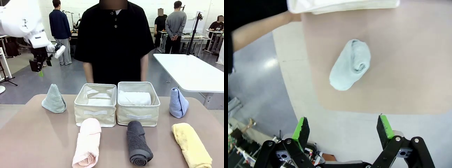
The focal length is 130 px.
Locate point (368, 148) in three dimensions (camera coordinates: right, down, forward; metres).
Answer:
(0.485, 1.067, 1.913)

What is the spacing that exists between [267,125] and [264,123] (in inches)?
4.88

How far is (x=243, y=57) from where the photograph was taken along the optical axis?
192.0 cm

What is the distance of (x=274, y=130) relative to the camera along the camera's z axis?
267.0 cm

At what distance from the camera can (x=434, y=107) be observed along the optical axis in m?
0.394

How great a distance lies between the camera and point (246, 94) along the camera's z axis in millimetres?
2456

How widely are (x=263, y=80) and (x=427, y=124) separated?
2668 millimetres

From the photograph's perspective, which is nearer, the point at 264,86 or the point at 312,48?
the point at 312,48

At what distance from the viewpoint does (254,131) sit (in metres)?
3.319

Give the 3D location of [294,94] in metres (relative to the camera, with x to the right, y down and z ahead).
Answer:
(-0.672, 0.138, 1.812)

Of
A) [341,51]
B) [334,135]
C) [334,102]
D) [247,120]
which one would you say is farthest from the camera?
[247,120]

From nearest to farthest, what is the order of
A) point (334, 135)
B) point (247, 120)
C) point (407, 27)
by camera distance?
point (407, 27) → point (334, 135) → point (247, 120)

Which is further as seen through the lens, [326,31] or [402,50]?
[326,31]

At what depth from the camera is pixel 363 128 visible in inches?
67.03

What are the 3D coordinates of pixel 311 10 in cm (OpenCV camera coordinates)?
(-6.7, -18.3, 26.8)

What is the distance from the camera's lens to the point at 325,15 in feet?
1.211

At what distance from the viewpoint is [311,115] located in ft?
6.236

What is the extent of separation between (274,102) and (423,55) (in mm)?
2338

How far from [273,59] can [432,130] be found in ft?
8.269

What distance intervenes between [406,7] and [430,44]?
0.136 metres

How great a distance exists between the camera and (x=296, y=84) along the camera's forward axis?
5.602ft

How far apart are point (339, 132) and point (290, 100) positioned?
3.057 feet

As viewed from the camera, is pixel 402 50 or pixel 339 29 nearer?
pixel 402 50
